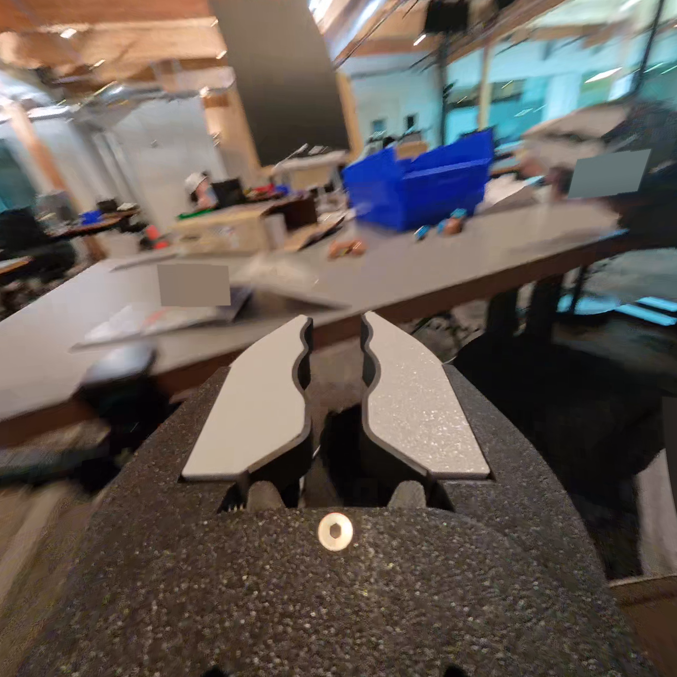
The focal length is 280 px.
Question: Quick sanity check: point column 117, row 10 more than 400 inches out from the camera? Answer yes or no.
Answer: no

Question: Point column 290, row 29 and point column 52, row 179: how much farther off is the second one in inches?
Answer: 159.1 inches

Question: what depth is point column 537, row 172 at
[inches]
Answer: 14.4 inches

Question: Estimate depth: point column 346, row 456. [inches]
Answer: 43.3 inches

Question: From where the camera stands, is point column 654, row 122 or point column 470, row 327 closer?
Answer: point column 654, row 122

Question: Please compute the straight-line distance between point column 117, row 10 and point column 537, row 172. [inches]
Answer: 247.9 inches

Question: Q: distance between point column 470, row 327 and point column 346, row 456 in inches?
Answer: 42.9 inches

